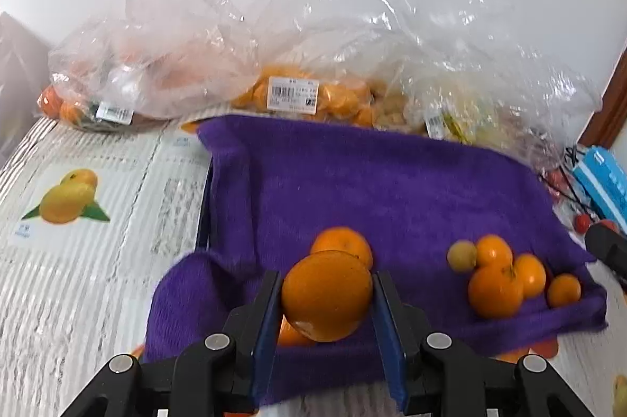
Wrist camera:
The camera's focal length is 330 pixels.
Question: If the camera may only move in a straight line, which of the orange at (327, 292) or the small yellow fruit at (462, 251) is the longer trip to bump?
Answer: the small yellow fruit

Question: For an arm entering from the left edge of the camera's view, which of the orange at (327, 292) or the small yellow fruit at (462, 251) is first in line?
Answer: the orange

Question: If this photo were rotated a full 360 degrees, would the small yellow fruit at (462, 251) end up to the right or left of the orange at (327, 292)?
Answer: right

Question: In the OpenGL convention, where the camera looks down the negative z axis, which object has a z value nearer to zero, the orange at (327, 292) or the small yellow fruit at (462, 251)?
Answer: the orange

